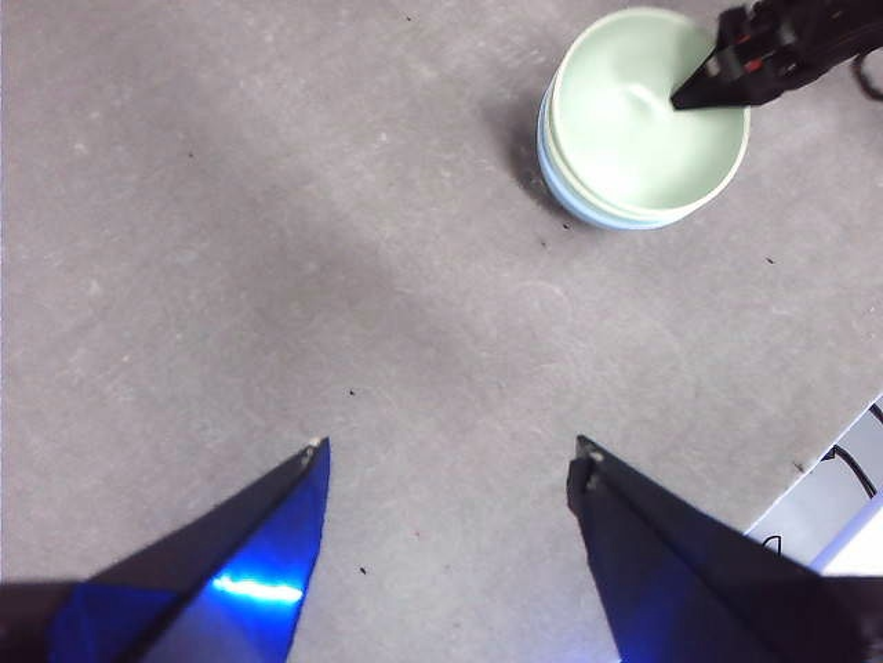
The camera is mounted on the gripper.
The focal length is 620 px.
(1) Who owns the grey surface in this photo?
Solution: Can't tell from the photo.
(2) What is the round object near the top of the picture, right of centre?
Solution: A pale green bowl
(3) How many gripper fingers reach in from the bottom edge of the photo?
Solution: There are two gripper fingers at the bottom edge.
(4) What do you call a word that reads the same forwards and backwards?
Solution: A palindrome
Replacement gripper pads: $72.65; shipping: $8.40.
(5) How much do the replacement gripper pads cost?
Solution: The replacement gripper pads cost $72.65.
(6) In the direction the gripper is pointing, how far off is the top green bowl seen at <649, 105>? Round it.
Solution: Roughly 15 inches ahead of the tips.
